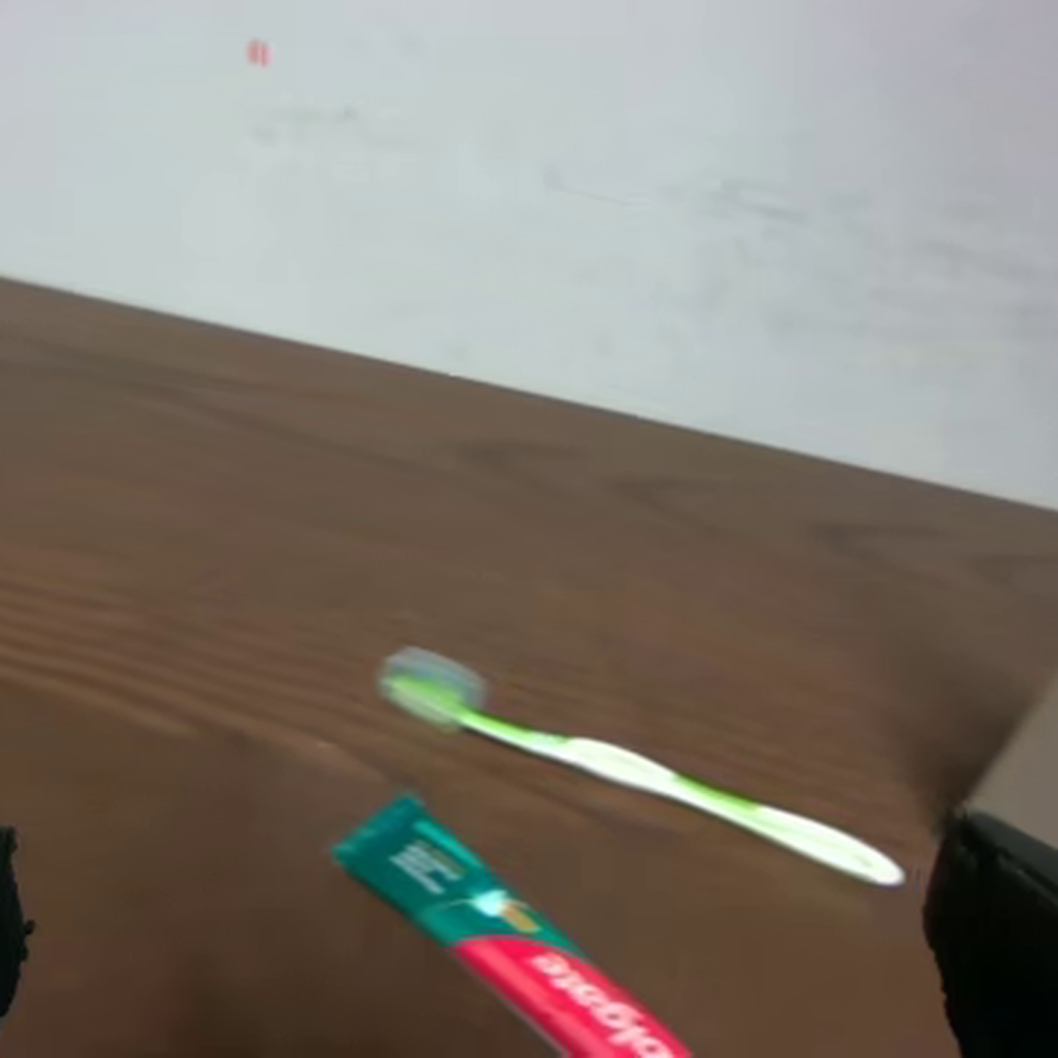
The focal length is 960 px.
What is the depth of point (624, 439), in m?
0.590
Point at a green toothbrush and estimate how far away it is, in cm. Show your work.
Pixel: (433, 689)
Endpoints: (383, 666), (881, 884)
Size in the image = sqrt((881 - 383)^2 + (884 - 666)^2) = 544 px
Actual size: about 18.9 cm
Distance from the camera = focal length * actual size / size in the image = 960 * 18.9 / 544 = 33.4 cm
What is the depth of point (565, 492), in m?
0.521
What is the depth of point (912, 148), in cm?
52.2
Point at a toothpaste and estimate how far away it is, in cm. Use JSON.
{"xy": [401, 853], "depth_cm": 28.9}
